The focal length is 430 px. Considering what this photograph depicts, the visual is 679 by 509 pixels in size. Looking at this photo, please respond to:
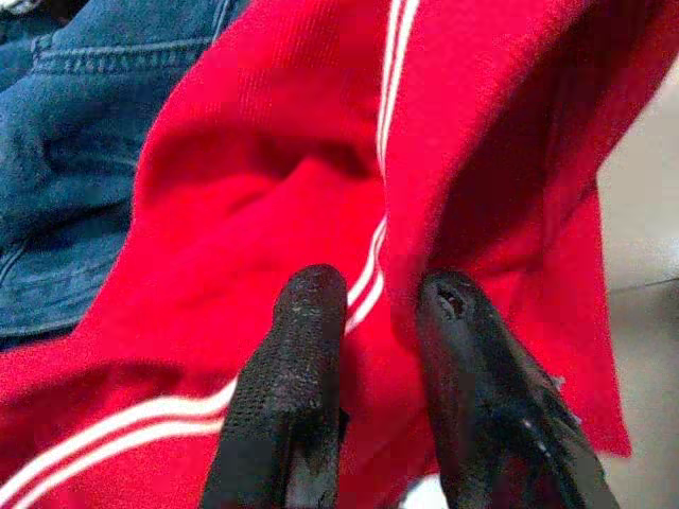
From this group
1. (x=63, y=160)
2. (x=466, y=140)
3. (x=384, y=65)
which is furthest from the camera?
(x=63, y=160)

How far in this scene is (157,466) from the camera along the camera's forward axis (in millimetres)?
107

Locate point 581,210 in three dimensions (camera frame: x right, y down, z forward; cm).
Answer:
(5.8, -1.0, 10.4)

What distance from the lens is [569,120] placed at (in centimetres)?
9.5

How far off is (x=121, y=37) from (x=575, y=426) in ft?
0.624

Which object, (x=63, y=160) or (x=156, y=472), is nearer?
(x=156, y=472)

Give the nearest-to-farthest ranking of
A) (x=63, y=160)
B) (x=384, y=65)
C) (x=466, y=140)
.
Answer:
(x=466, y=140) < (x=384, y=65) < (x=63, y=160)

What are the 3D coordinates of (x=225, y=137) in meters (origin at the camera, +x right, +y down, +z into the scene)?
(-0.034, -0.034, 0.124)

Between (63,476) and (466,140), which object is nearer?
(466,140)

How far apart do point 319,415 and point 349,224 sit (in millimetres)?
78

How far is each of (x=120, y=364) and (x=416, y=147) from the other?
0.094 m

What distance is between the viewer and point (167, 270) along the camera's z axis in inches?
5.02

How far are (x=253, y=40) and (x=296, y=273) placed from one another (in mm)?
62

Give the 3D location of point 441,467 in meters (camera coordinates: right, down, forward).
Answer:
(0.018, 0.038, 0.077)

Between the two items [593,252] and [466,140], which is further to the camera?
[593,252]

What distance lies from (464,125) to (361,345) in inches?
2.32

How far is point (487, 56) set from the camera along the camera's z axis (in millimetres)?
69

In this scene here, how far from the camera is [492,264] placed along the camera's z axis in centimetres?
11.8

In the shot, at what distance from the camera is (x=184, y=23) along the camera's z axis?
0.533 ft

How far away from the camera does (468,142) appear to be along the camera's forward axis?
0.241 feet

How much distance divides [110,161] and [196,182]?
0.289 feet

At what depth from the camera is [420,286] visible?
0.298 feet

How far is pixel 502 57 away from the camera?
6.7 cm
